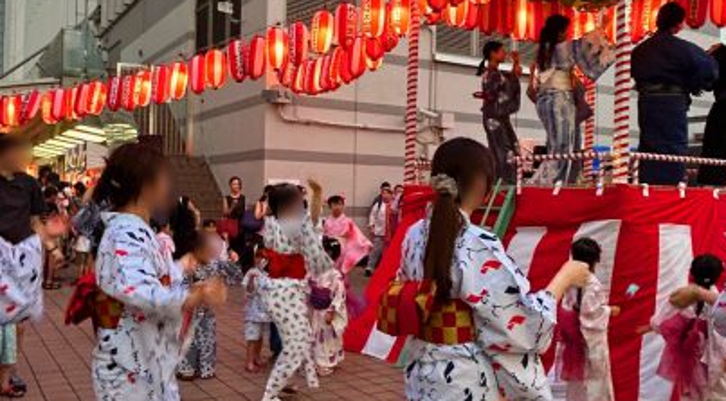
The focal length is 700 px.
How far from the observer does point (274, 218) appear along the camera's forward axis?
6585 mm

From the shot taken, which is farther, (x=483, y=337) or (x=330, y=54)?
(x=330, y=54)

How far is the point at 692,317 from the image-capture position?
5413 millimetres

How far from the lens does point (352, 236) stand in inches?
380

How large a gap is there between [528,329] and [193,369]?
5241 millimetres

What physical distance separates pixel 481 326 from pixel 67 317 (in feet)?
6.00

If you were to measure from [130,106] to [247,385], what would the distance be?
35.0 ft

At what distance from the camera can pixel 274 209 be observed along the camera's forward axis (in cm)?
649

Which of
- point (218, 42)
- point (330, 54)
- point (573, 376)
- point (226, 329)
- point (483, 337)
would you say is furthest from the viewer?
point (218, 42)

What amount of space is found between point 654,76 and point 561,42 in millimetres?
1440

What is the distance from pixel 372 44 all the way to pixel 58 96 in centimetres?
886

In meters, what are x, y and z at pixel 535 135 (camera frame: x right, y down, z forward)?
(4.86, -1.83, 19.47)

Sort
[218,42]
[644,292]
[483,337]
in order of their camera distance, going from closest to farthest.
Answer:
[483,337]
[644,292]
[218,42]

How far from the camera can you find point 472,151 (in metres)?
2.74

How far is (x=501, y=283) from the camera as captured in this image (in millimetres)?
2649

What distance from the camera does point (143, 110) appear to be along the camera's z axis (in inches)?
885

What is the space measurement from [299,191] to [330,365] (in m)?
2.16

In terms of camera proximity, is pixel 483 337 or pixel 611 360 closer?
pixel 483 337

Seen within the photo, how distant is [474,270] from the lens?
2.65m

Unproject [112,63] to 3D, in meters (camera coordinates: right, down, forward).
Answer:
(-10.00, -5.48, 27.85)

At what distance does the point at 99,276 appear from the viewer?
9.65 feet

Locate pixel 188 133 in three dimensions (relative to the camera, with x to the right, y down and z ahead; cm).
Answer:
(-501, -192, 2002)

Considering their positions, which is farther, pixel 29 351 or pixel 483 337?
pixel 29 351
